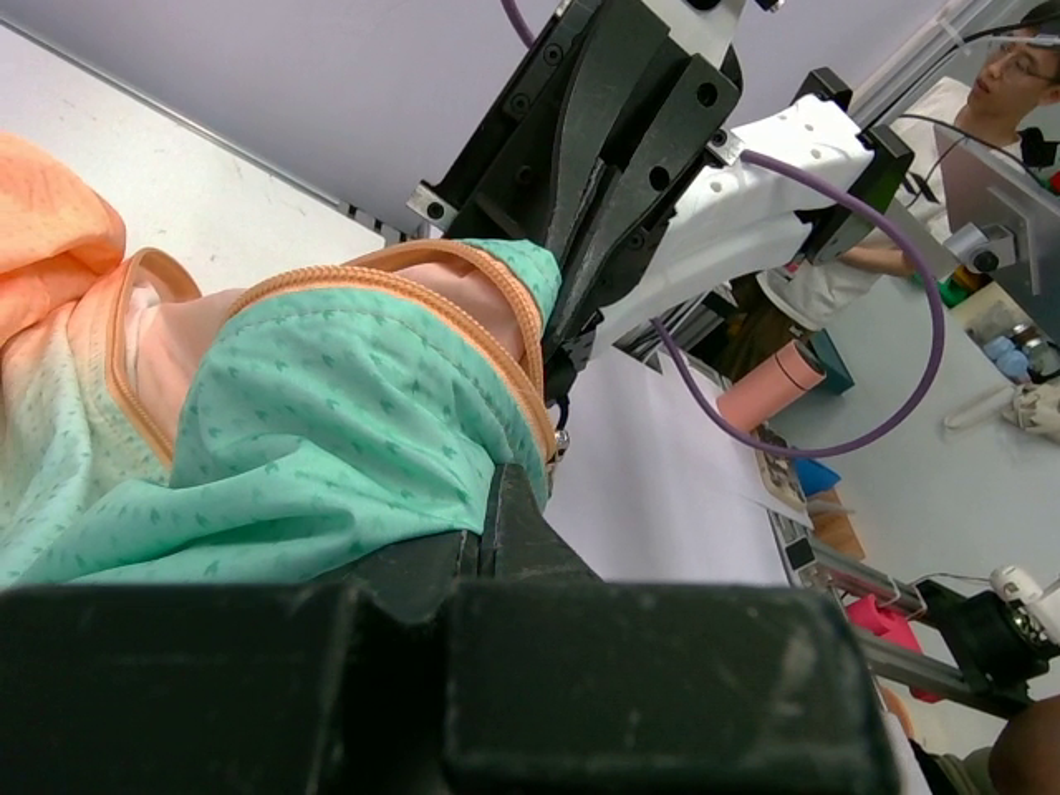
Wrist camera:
<question>If this photo were placed immediately to the right of another photo, would the teal fabric at (x=348, y=429) be closer to the join than to this photo's outer edge?
(1) no
(2) yes</question>
<answer>2</answer>
<question>If I add a logo on one half, which half makes it overlap the pink cylinder at (x=789, y=373), right or left?
(1) left
(2) right</question>
<answer>2</answer>
<question>To put the pink cylinder at (x=789, y=373) at the image centre by sliding the object itself, should it move right or left?
(1) right
(2) left</question>
<answer>2</answer>
